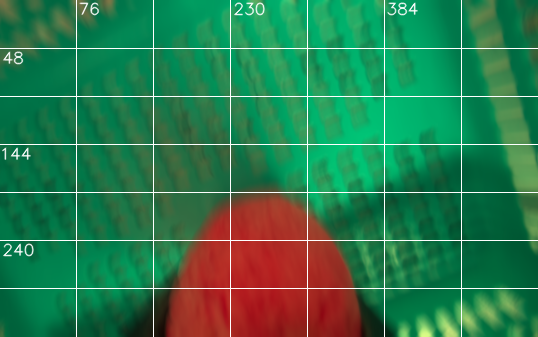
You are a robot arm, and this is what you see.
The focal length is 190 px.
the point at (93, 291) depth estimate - 11.9 cm
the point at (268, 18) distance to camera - 10.0 cm
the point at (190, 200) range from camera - 11.1 cm
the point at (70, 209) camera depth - 11.3 cm
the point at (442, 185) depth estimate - 10.7 cm
